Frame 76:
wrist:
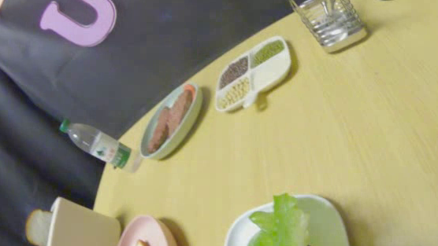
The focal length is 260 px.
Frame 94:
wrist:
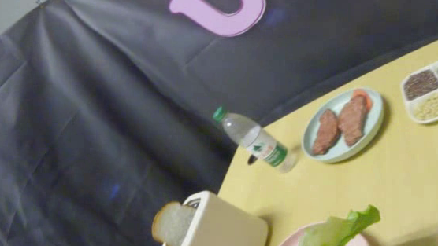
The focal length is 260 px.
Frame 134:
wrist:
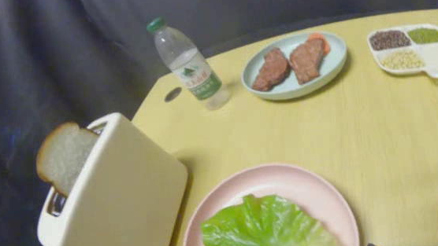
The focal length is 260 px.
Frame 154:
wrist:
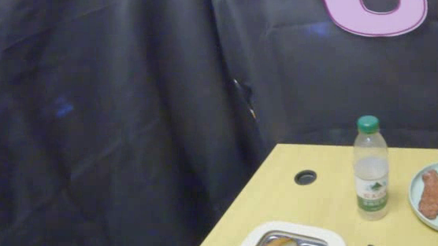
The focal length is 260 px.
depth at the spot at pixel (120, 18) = 659 millimeters.
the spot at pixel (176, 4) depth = 743 millimeters.
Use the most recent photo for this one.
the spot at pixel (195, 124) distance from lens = 804 millimeters.
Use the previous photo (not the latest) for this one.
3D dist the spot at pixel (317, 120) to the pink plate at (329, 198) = 158 millimeters.
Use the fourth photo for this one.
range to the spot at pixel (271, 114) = 863 millimeters.
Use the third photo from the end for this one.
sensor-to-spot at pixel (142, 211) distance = 933 millimeters.
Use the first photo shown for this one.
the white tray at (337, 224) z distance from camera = 185 millimeters.
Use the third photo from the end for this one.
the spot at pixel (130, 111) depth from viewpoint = 1069 millimeters.
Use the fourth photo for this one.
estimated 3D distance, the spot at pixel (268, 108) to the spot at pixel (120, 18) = 591 millimeters.
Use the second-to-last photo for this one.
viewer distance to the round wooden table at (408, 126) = 273 millimeters.
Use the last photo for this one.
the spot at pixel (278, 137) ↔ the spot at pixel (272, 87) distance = 208 millimeters.
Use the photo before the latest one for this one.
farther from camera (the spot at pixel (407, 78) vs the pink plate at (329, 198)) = The spot at pixel (407, 78).
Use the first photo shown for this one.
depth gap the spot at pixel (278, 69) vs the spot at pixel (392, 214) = 250 millimeters.
